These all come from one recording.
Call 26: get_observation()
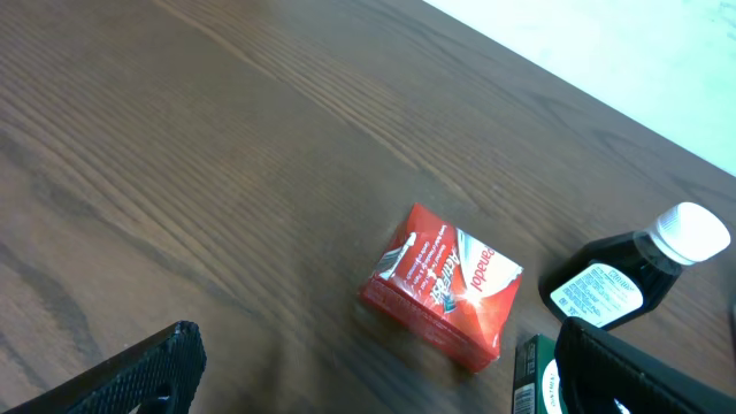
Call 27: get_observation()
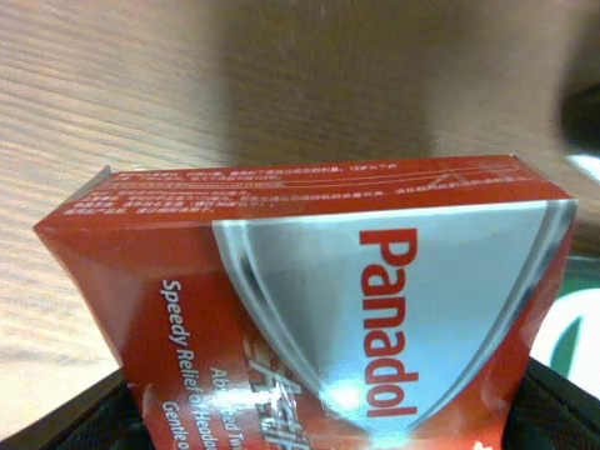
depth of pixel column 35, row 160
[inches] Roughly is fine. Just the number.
7
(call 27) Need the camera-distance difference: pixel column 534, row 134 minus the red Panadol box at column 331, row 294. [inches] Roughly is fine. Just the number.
4
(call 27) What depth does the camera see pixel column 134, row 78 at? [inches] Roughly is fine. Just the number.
6
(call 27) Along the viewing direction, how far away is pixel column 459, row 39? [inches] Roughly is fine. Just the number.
6
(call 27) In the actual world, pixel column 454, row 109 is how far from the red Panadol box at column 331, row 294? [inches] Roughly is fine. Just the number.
5
